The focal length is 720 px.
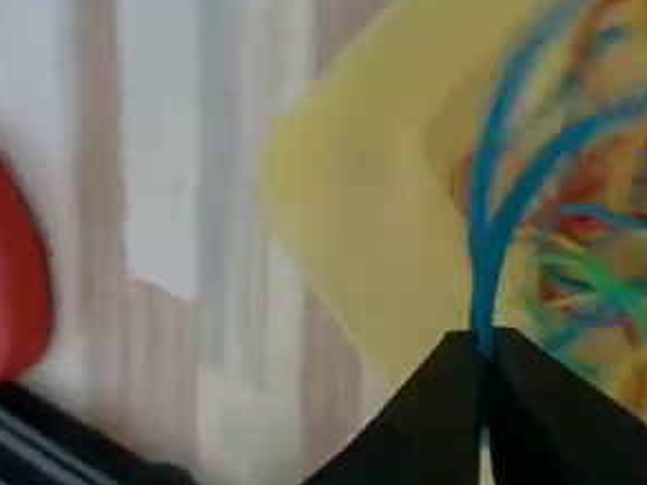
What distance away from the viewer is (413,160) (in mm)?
237

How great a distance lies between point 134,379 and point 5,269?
83 millimetres

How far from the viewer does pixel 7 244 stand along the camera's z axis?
37.4 cm

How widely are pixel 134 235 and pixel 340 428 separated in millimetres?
129

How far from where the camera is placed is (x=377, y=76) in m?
0.236

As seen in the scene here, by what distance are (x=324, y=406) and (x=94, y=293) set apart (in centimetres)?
14.1

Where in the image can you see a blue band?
[563, 76]

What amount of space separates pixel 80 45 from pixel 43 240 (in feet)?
0.366

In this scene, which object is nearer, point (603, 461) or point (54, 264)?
point (603, 461)

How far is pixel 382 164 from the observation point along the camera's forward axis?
0.245 meters

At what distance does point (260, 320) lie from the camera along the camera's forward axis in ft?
1.005

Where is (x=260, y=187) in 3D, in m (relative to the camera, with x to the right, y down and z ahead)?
(-0.023, -0.021, 0.284)

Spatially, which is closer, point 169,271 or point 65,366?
point 169,271

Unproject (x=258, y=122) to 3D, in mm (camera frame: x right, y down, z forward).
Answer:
(-23, -45, 275)

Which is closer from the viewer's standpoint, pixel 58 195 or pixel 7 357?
pixel 58 195

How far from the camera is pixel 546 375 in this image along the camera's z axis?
0.085 meters

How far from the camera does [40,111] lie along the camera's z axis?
1.159 ft

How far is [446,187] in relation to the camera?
0.233 m

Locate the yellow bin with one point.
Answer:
(599, 164)
